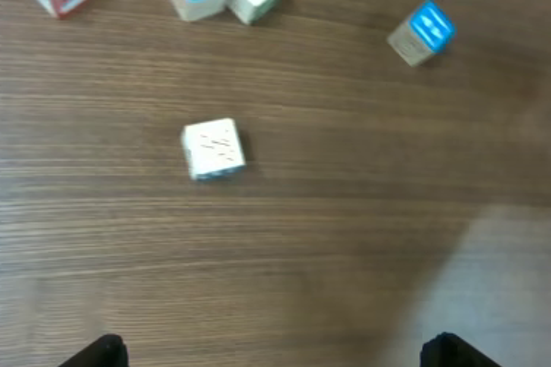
* **the blue-faced cube seen at 423,34 physical width:** 42 mm.
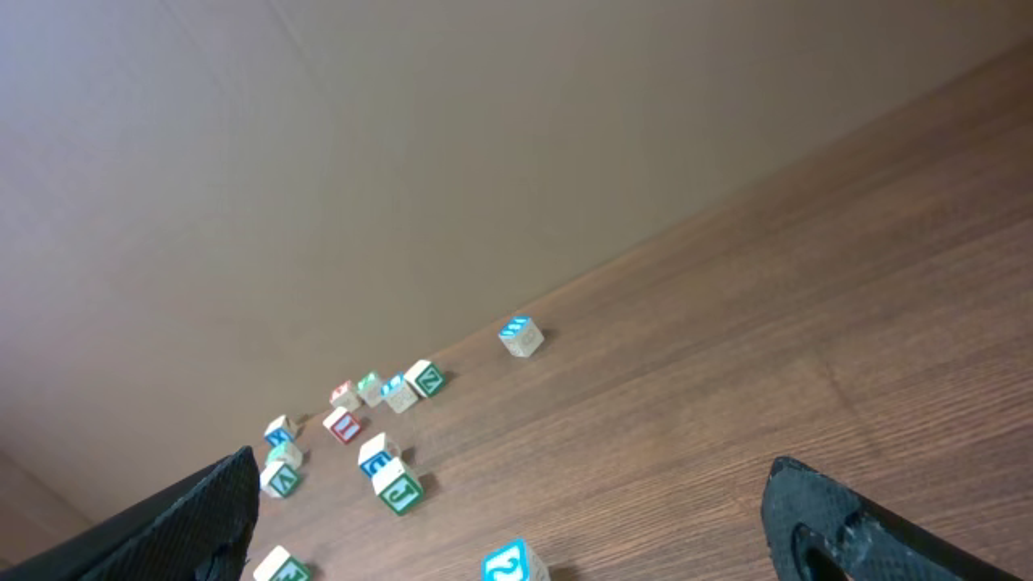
* **the cube seen at 396,484 physical width:** 43 mm.
